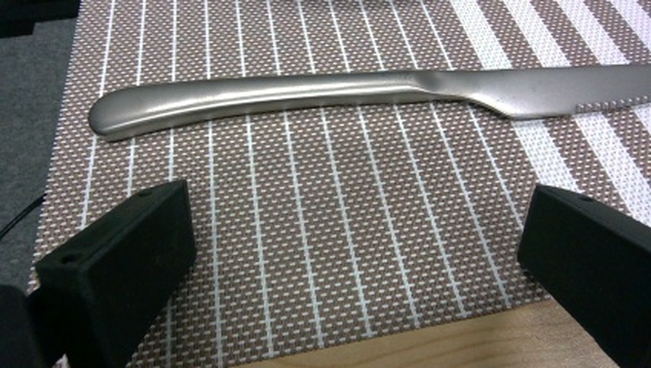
Operator: Which lies at a shorter distance from the camera: the surface at x=229, y=316 or the matte silver metal table knife at x=307, y=92? Answer in a sentence.
Robot: Looking at the surface at x=229, y=316 and the matte silver metal table knife at x=307, y=92, the camera sits closer to the surface at x=229, y=316.
Operator: Which lies at a shorter distance from the camera: the surface at x=461, y=160 or the surface at x=204, y=14? Answer in a sentence.
Robot: Looking at the surface at x=461, y=160 and the surface at x=204, y=14, the camera sits closer to the surface at x=461, y=160.
Operator: Which lies at a shorter distance from the camera: the surface at x=231, y=160 or the surface at x=347, y=49? Answer in a sentence.
Robot: Looking at the surface at x=231, y=160 and the surface at x=347, y=49, the camera sits closer to the surface at x=231, y=160.
Operator: Work out how far the surface at x=522, y=164 is from the camera's viewpoint. A rough figure will do. Answer in a sentence.
Robot: The depth at the surface at x=522, y=164 is 107 millimeters.
